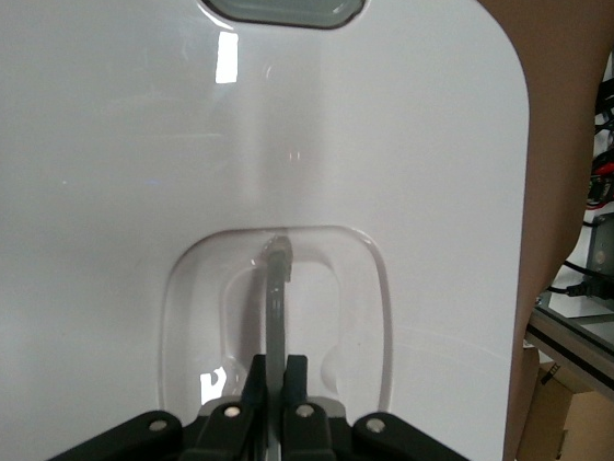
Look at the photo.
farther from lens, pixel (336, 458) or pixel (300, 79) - Pixel (300, 79).
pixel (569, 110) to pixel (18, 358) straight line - 54.1 centimeters.
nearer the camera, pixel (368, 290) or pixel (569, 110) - Pixel (368, 290).
